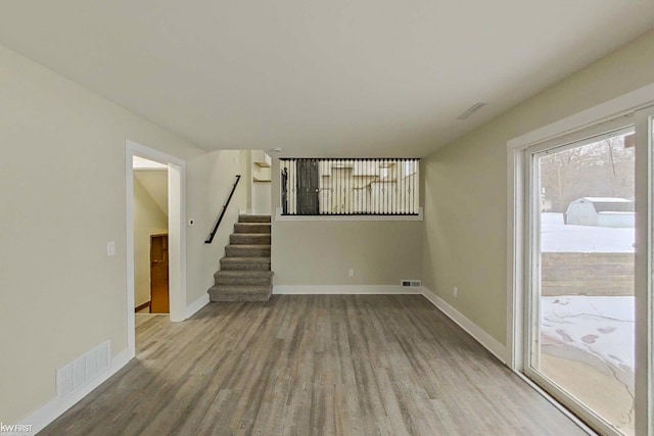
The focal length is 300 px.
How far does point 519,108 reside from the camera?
259 centimetres

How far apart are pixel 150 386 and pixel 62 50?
2.44m

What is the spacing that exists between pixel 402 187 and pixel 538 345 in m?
3.76

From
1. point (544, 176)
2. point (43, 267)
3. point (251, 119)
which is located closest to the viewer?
point (43, 267)

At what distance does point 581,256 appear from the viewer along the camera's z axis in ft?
7.09

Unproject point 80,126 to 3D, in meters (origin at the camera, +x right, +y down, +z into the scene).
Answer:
(-1.86, -0.69, 2.26)

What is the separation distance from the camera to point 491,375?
2.60 meters

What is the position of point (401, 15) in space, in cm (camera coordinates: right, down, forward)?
(35, -97, 143)

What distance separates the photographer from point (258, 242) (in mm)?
5777

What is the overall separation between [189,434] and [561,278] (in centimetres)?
288

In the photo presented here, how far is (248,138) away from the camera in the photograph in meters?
3.78

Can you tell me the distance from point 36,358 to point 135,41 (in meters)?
2.06

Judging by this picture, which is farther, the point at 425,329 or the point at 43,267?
the point at 425,329

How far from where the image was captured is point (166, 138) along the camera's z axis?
3.43 m

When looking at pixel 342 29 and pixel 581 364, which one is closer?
pixel 342 29

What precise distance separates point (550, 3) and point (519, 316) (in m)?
2.37

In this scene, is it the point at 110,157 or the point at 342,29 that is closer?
the point at 342,29

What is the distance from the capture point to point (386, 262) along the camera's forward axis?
17.5 feet

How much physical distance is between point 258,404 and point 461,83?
2.77 m

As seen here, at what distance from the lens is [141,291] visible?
584 centimetres

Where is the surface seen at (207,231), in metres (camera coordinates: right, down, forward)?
(-1.90, 0.21, 4.79)

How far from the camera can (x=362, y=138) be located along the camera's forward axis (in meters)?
3.77

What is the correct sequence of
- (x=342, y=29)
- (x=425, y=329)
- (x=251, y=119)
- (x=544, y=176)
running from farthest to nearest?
1. (x=425, y=329)
2. (x=251, y=119)
3. (x=544, y=176)
4. (x=342, y=29)
